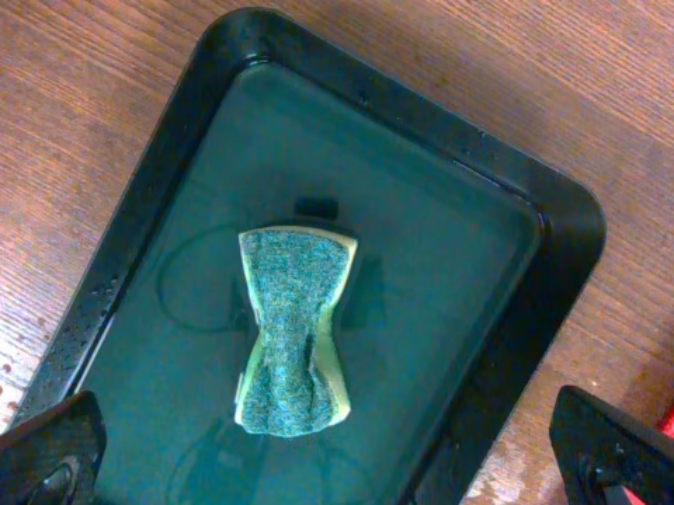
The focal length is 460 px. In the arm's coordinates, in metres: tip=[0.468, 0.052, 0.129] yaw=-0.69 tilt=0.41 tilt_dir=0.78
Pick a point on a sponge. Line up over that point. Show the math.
Sponge: at (296, 258)
Spot straight below the gripper: (317, 317)
Gap right in the picture ~ -0.009 m
Gap up in the picture ~ 0.027 m
Picture right, in the arm's axes = (cos(yaw), sin(yaw)) = (cos(-0.69), sin(-0.69)) = (0.771, -0.637)
Picture up, in the arm's axes = (-sin(yaw), cos(yaw)) = (0.637, 0.771)
Move = gap right * picture right + gap up * picture up = -0.009 * (0.771, -0.637) + 0.027 * (0.637, 0.771) = (0.010, 0.027) m
Target = tip + move = (0.468, 0.052) + (0.010, 0.027) = (0.478, 0.079) m
Length of the move = sqrt(0.010**2 + 0.027**2) = 0.029 m
Lined up before moving (within 0.02 m)? 0.029 >= 0.02, so no
